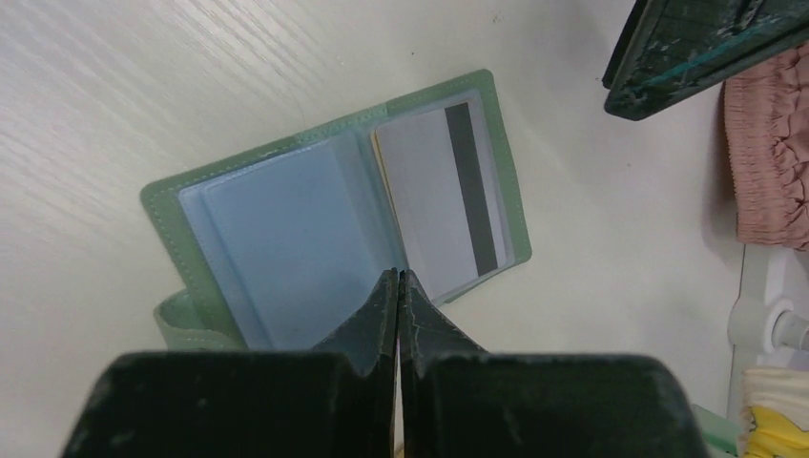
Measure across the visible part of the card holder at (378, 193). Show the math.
Physical span: about 16.5 cm
Edge pixels: (184, 279), (513, 169)
Apparent span = sqrt((513 - 184)^2 + (279 - 169)^2) = 347 px
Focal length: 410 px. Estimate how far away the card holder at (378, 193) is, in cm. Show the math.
Distance = focal length * physical span / apparent span = 410 * 16.5 / 347 = 19.5 cm
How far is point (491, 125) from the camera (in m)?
0.203
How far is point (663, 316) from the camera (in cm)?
32.6
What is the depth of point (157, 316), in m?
0.152
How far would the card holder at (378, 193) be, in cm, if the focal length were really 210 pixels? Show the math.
Distance = focal length * physical span / apparent span = 210 * 16.5 / 347 = 10.0 cm
